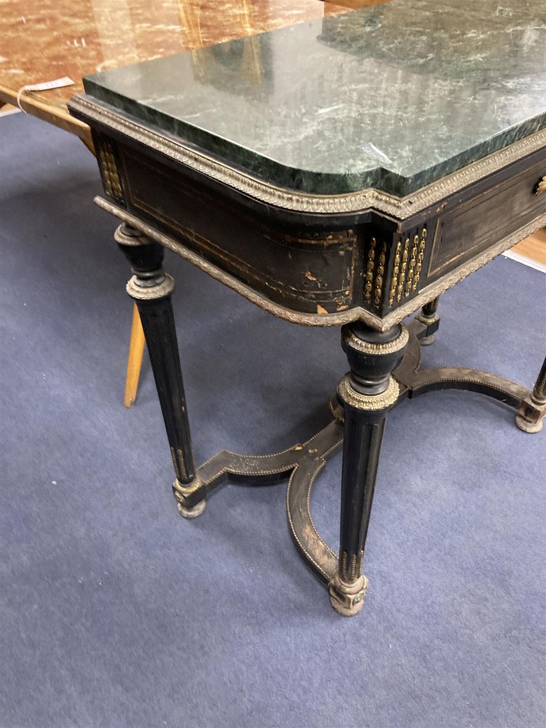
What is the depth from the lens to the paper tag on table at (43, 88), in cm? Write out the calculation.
Edges: (17, 107), (69, 77)
Actual size across the view ≈ 11.4 cm
Size in the image = √((69 − 17)² + (107 − 77)²) = 60 px
Focal length ≈ 590 px
Depth = focal length × actual size ÷ size in the image = 590 × 11.4 ÷ 60 = 112.1 cm
